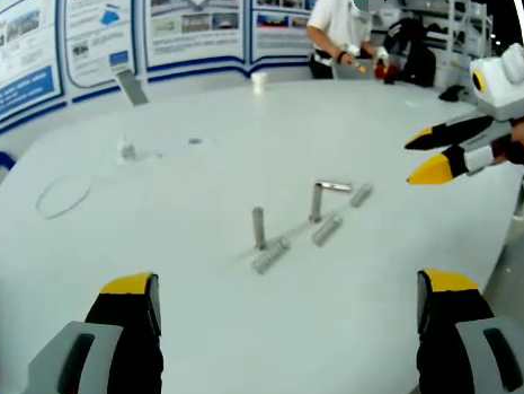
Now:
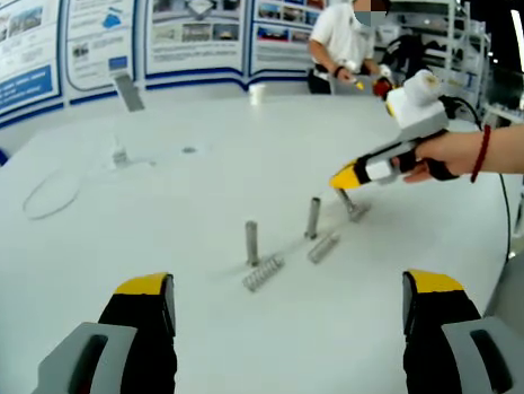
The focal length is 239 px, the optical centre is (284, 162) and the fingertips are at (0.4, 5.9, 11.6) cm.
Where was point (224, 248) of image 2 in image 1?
[232, 234]
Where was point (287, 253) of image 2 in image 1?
[293, 236]
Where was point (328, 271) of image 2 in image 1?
[332, 253]
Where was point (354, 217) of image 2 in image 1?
[356, 201]
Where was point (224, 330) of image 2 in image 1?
[233, 311]
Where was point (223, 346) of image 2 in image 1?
[232, 326]
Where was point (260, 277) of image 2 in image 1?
[268, 260]
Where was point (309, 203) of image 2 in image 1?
[312, 188]
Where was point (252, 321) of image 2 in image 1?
[261, 301]
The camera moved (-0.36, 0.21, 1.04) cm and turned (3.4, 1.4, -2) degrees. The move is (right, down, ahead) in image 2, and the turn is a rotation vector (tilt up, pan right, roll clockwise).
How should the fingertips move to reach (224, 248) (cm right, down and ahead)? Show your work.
In image 1: (232, 234)
Lens distortion: small
Corrected for the turn = (232, 234) rotated by (-3.4, -1.4, 2) degrees = (222, 248)
Disparity in x = 222 − 224 = -2 px, too small to triangulate
Estimated depth ≈ 27.2 cm
Right of the camera ≈ -7.3 cm
Down from the camera ≈ 10.5 cm
From the fingertips = (right, down, depth) − fingertips = (-7.3, 10.5, 27.2) − (0.4, 5.9, 11.6) = (-7.7, 4.6, 15.6) cm
Is that point where the fingertips would close? no
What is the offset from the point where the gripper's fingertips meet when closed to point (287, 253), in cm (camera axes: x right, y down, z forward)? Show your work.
In image 1: (293, 236)
Lens distortion: small
Corrected for the turn = (293, 236) rotated by (-3.4, -1.4, 2) degrees = (284, 252)
Disparity in x = 284 − 287 = -3 px, too small to triangulate
Estimated depth ≈ 27.3 cm
Right of the camera ≈ 0.4 cm
Down from the camera ≈ 10.9 cm
From the fingertips = (right, down, depth) − fingertips = (0.4, 10.9, 27.3) − (0.4, 5.9, 11.6) = (0.0, 5.0, 15.7) cm
Is that point where the fingertips would close? no
